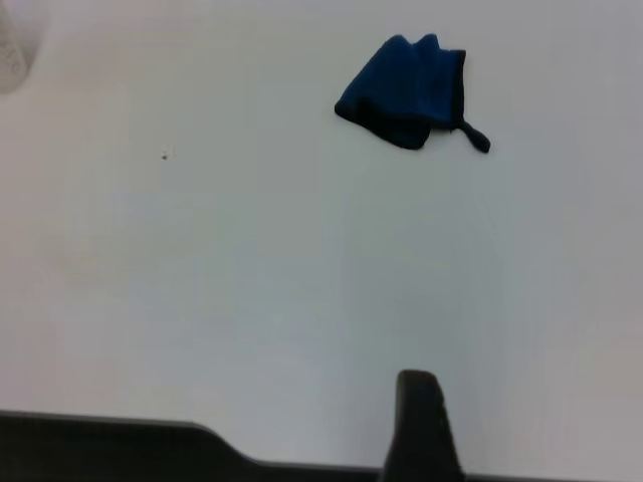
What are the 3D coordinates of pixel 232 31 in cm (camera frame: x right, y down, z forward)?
(-9.0, -23.2, 66.3)

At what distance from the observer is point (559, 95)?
0.61m

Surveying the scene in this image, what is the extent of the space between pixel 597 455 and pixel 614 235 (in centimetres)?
19.2

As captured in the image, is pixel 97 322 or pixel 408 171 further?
pixel 408 171

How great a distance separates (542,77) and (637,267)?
21.9 cm

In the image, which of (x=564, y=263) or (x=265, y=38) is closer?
(x=564, y=263)

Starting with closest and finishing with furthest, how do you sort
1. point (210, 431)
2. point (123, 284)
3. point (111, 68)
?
1. point (210, 431)
2. point (123, 284)
3. point (111, 68)

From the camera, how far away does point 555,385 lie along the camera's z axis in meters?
0.47

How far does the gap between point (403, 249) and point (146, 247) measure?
225 mm

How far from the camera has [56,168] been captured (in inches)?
22.86

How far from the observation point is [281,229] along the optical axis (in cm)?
54.5

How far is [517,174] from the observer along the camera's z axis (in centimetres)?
56.9

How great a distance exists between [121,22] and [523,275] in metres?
0.50

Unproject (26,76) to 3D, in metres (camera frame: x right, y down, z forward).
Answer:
(-0.299, -0.175, 0.637)

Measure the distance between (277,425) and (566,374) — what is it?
0.740 ft

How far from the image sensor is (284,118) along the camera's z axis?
605 mm

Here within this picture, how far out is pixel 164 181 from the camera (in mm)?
572

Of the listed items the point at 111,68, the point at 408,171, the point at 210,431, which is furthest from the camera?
the point at 111,68

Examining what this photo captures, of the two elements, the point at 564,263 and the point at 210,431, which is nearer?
the point at 210,431

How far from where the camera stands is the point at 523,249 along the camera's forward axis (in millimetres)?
531

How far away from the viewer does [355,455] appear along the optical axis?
17.72 inches

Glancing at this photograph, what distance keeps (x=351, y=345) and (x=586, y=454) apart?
0.614 feet

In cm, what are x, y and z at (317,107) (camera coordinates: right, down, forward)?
(0.2, -13.8, 61.0)
